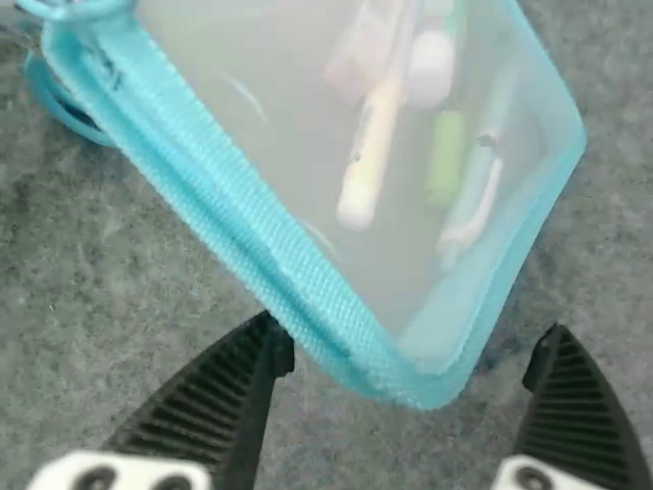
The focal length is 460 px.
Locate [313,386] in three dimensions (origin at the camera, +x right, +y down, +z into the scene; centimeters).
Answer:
(-1.1, 6.6, 21.4)

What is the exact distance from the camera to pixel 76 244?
201 millimetres

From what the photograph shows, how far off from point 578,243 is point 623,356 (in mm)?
64

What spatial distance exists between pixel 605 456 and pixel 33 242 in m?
0.216

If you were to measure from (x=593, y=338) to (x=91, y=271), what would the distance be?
9.73 inches

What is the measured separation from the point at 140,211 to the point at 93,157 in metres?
0.031

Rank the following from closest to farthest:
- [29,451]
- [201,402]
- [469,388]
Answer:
[201,402]
[29,451]
[469,388]

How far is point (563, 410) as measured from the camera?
0.094m

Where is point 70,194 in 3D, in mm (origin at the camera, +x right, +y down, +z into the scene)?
(-116, -22, 202)

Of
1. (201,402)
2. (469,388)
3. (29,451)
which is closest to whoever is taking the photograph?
(201,402)

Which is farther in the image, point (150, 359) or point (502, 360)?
point (502, 360)

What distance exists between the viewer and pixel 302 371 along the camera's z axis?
214 millimetres

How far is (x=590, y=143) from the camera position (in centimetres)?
25.3

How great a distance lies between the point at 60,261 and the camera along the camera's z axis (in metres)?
0.199

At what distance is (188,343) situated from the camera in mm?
206

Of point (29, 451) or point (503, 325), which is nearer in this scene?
point (29, 451)

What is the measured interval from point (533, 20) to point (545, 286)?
0.147m

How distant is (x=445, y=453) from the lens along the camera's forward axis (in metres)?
0.222

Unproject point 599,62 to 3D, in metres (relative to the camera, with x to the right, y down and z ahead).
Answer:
(0.148, -0.103, 0.259)

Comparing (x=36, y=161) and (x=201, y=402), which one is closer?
(x=201, y=402)

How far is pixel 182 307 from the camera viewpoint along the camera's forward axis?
0.206m

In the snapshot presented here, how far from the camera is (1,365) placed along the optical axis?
192 mm
